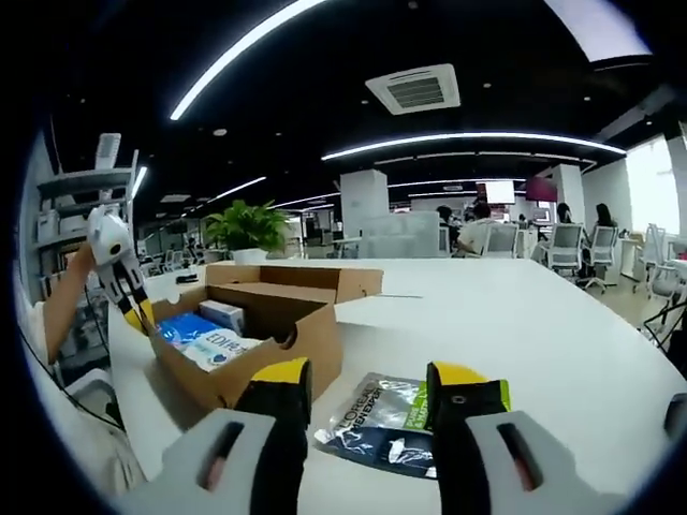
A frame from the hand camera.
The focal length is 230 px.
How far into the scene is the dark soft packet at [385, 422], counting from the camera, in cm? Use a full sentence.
From the lens, the dark soft packet at [385, 422] is about 15.2 cm away.
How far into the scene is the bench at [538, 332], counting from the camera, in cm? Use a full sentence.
From the lens, the bench at [538, 332] is about 26.6 cm away.
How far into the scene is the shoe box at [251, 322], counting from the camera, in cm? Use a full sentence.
From the lens, the shoe box at [251, 322] is about 29.9 cm away.
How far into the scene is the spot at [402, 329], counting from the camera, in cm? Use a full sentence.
From the lens, the spot at [402, 329] is about 35.7 cm away.
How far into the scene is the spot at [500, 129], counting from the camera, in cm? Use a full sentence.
From the lens, the spot at [500, 129] is about 294.6 cm away.
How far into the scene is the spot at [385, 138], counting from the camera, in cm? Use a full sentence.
From the lens, the spot at [385, 138] is about 368.6 cm away.
